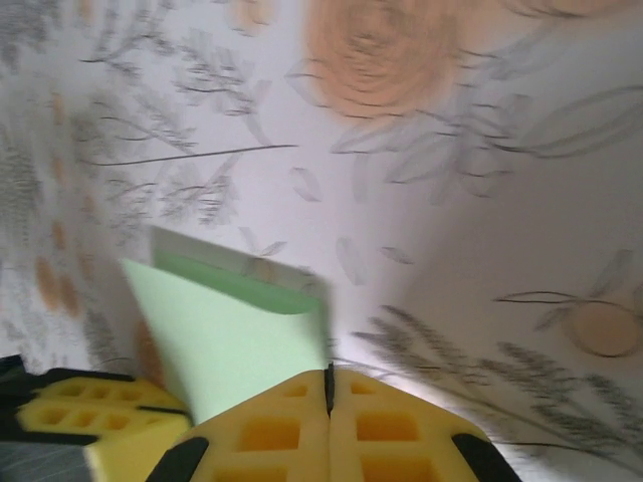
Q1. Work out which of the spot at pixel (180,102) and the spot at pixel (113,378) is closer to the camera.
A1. the spot at pixel (180,102)

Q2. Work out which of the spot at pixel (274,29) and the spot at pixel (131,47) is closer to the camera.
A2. the spot at pixel (274,29)

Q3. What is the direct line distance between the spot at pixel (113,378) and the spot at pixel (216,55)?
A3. 15.5 cm

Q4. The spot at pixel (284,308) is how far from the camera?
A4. 12.3 cm

